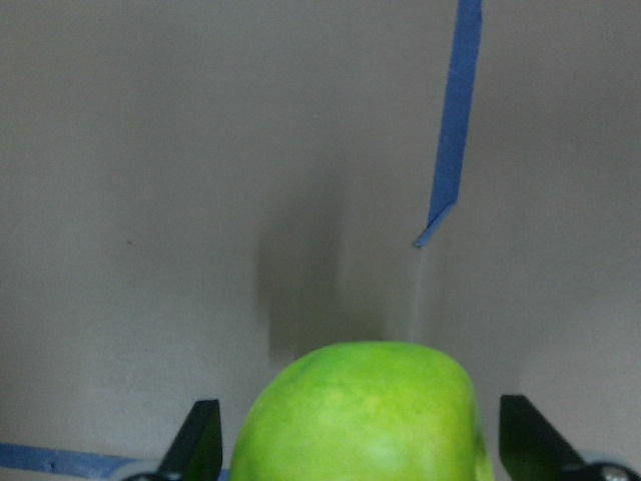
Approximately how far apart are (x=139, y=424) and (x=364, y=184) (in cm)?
12.5

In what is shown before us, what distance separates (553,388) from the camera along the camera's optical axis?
0.176m

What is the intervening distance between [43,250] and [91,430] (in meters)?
0.072

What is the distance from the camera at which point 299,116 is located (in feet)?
0.560

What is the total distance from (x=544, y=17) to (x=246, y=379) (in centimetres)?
17.2

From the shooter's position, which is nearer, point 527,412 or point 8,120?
point 527,412

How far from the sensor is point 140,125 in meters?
0.172

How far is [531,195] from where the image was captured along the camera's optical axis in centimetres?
17.2

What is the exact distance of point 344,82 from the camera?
170 millimetres

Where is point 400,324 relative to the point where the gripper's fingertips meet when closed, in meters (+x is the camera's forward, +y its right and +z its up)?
(0.015, 0.017, 0.026)

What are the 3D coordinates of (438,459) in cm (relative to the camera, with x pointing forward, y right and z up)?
(12.7, 3.2, -6.0)

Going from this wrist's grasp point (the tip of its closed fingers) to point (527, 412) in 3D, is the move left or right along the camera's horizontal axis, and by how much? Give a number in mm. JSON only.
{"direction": "right", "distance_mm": 46}

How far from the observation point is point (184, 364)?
0.177m

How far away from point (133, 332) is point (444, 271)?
0.119m

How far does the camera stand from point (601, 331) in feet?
0.572

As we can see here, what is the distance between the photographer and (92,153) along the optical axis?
0.173m

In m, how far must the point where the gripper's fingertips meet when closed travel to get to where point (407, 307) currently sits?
0.041

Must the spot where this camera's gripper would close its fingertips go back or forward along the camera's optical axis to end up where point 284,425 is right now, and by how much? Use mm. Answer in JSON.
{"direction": "back", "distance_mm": 27}

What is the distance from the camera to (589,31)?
168 mm

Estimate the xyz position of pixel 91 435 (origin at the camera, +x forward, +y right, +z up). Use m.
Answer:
(0.179, -0.089, -0.075)

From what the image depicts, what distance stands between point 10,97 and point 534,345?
0.709 ft

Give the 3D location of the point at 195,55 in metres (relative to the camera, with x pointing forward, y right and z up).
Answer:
(0.170, -0.046, 0.067)

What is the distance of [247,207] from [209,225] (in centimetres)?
1.6

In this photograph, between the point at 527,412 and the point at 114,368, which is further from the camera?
the point at 114,368
